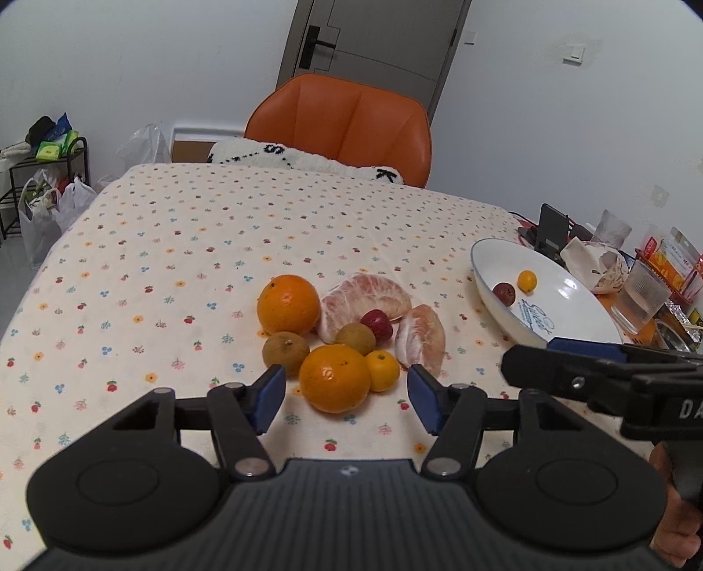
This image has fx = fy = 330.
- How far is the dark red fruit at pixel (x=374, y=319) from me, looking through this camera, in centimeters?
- 22.5 cm
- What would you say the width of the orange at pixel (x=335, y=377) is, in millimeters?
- 39 mm
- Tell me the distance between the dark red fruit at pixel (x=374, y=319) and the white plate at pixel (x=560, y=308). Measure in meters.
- 0.270 m
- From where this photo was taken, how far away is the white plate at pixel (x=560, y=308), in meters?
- 0.343 m
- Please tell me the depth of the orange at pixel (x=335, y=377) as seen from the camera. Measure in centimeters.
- 16.7 cm
